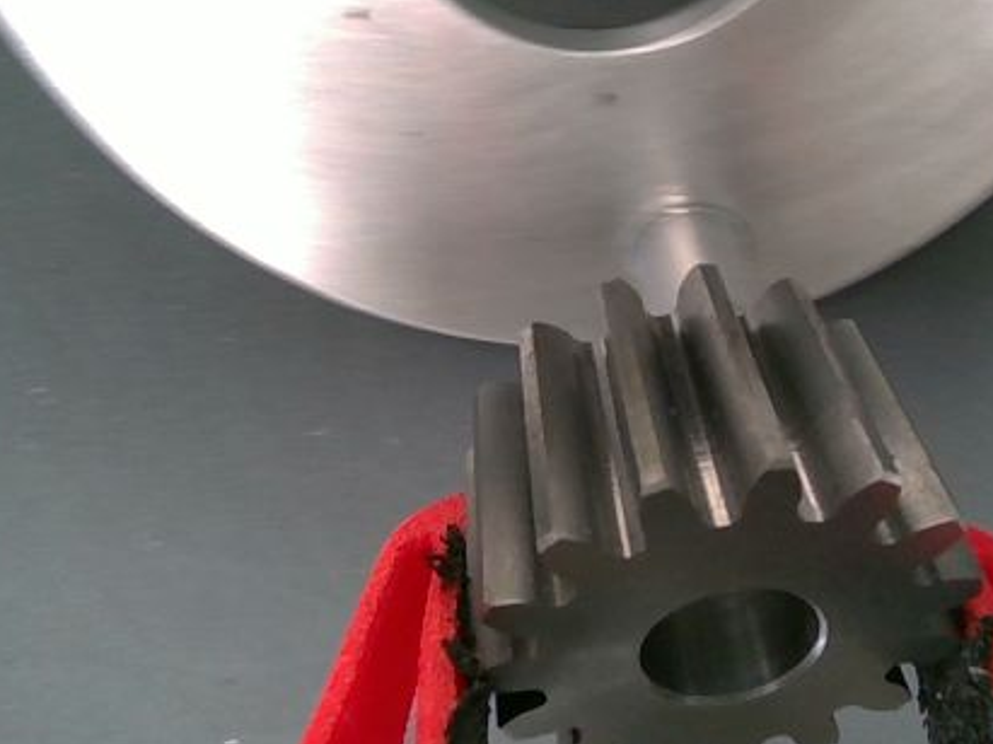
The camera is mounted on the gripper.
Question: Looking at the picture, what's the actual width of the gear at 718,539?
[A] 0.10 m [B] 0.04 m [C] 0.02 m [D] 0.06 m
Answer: B

